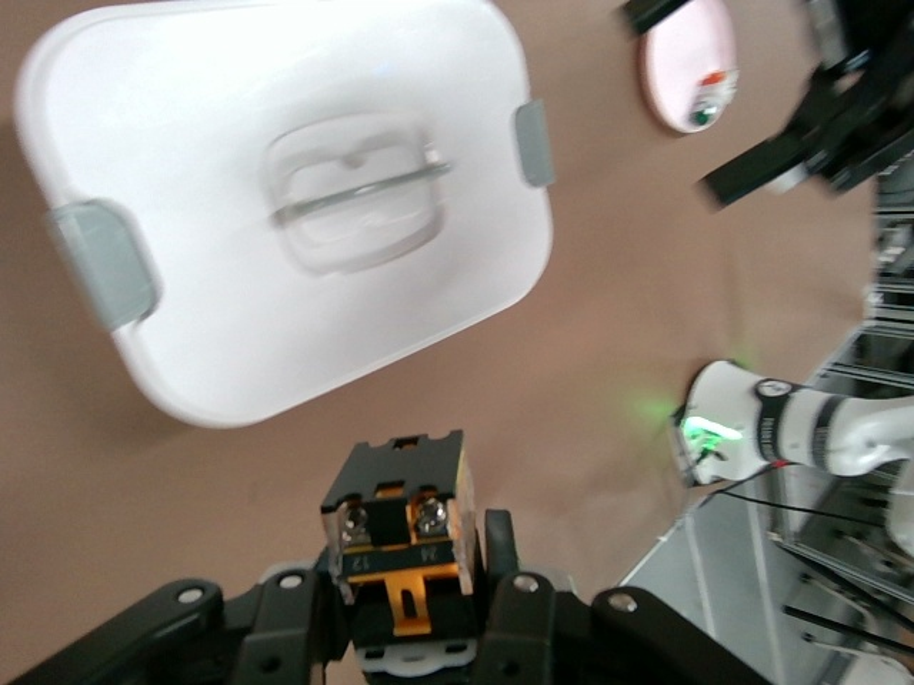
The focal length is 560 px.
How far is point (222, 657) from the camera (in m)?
0.105
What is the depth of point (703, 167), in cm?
81.5
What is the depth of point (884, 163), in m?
0.284
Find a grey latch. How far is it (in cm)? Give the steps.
Location: (96, 243)
Opposite edges: (77, 203), (135, 319)
Size in pixels = √((135 − 77)² + (319 − 203)²) = 130 px
True size ≈ 6.3 cm
Depth = focal length × true size ÷ size in pixels = 560 × 6.3 ÷ 130 = 27.1 cm
